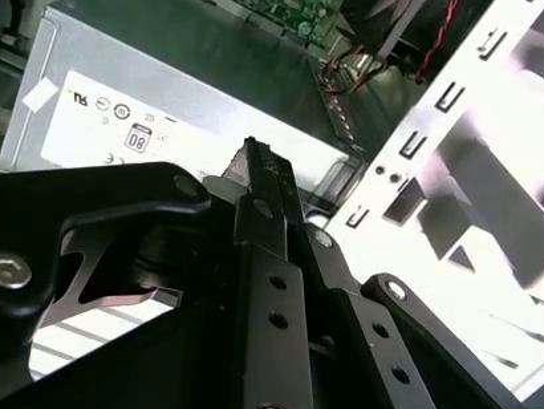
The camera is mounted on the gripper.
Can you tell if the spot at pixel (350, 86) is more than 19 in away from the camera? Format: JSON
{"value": false}

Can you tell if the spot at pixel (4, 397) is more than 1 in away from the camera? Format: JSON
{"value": true}

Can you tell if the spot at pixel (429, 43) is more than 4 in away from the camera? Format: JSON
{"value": true}

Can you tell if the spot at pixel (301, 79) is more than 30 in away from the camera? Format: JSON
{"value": false}

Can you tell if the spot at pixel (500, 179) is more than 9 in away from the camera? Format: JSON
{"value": true}

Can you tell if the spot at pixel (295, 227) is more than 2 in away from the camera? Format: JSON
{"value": true}

